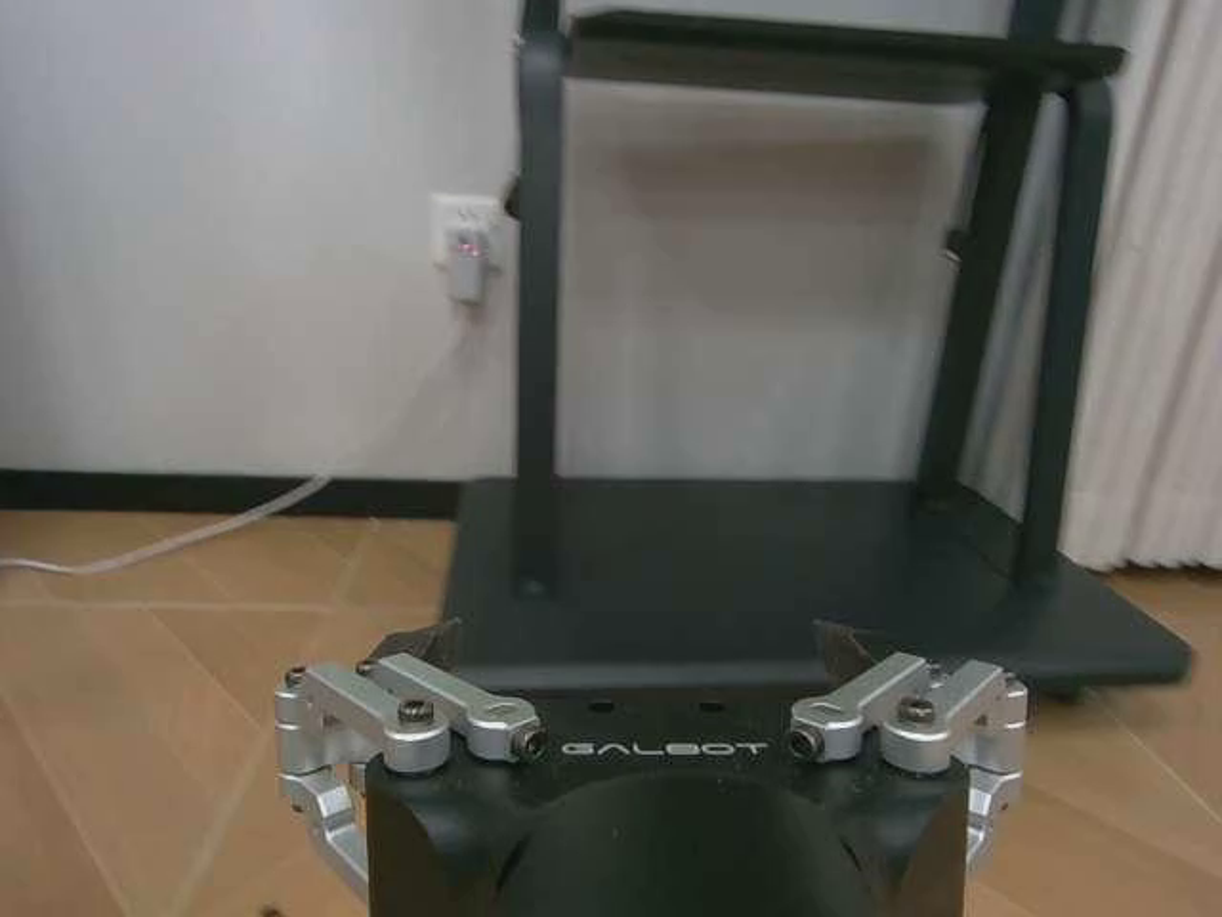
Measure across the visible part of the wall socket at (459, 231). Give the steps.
True span ≈ 8.3 cm
Opposite edges: (432, 231), (501, 231)
Span in the image = 501 − 432 = 69 px
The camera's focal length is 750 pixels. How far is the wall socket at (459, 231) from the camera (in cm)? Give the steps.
Depth = focal length × true span / span in the image = 750 × 8.3 / 69 = 90.2 cm
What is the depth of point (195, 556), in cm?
91.2
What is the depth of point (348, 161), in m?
0.874
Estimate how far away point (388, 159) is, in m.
0.876
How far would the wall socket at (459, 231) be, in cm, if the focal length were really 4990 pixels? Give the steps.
Depth = focal length × true span / span in the image = 4990 × 8.3 / 69 = 600.2 cm
